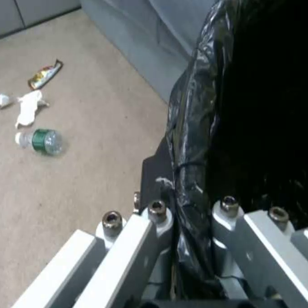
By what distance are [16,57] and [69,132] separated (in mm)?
753

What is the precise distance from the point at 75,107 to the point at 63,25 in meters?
0.822

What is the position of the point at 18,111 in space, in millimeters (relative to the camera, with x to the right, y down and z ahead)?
(-551, -130, 890)

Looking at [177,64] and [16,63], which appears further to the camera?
[16,63]

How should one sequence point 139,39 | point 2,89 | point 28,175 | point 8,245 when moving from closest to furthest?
point 8,245 < point 28,175 < point 139,39 < point 2,89

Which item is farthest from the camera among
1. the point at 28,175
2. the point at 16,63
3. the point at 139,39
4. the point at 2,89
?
the point at 16,63

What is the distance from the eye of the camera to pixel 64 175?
0.647m

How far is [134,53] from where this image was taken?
897 millimetres

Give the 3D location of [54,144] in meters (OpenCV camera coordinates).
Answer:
(-0.311, -0.022, 0.692)

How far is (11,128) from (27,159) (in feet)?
0.637

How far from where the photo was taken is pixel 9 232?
0.552 m

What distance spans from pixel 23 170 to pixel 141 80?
1.615 ft

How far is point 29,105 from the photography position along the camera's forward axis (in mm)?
864

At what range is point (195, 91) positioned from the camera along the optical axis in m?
0.107

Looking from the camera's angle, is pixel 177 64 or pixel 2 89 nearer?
pixel 177 64

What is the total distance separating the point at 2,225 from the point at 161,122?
500 millimetres

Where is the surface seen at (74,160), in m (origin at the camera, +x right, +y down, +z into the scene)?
(-0.245, 0.016, 0.679)

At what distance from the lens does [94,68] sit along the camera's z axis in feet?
3.340

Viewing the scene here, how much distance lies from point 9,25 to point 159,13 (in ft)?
4.364

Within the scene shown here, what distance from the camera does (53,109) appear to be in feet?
2.834

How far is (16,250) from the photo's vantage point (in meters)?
0.516

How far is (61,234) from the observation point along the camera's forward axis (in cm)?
52.5

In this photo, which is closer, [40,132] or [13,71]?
[40,132]
